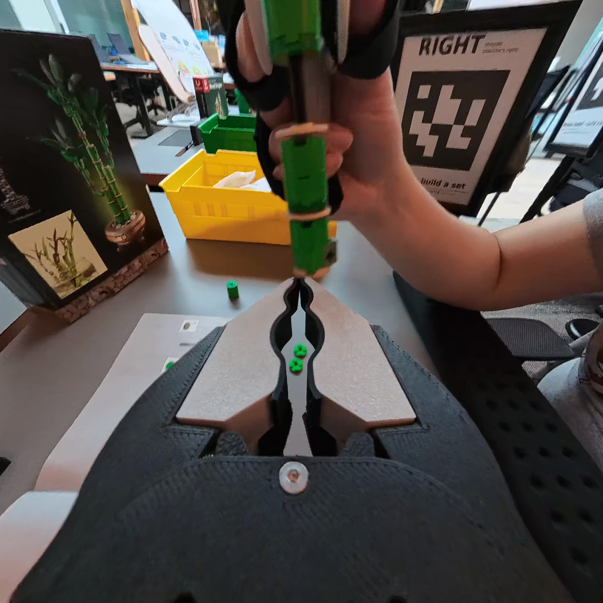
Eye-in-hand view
the spot at pixel (376, 60) depth estimate - 116 millimeters
sensor-to-spot at pixel (387, 290) distance - 404 millimeters
less depth (the spot at pixel (106, 29) vs the spot at pixel (168, 50)) - the spot at pixel (168, 50)
the spot at pixel (387, 290) to the spot at pixel (376, 60) dist - 320 millimeters
range to the spot at pixel (107, 268) - 346 millimeters
spatial distance the spot at pixel (168, 50) to the spot at pixel (106, 29) - 6352 millimeters
the spot at pixel (309, 61) z distance from camera - 86 millimeters
